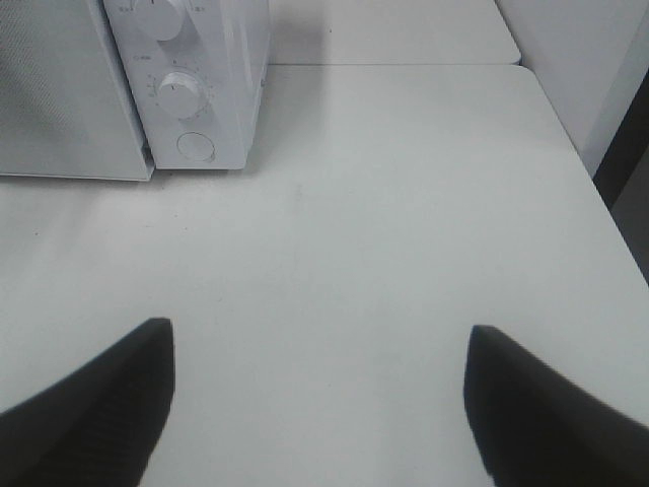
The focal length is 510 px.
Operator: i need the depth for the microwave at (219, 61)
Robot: 43.1 centimeters
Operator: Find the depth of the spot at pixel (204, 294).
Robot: 43.0 centimeters
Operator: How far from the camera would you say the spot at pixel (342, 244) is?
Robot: 46.7 centimeters
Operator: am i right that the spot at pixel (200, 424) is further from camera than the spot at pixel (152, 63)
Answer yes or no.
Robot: no
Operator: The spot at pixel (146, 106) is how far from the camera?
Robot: 46.1 centimeters
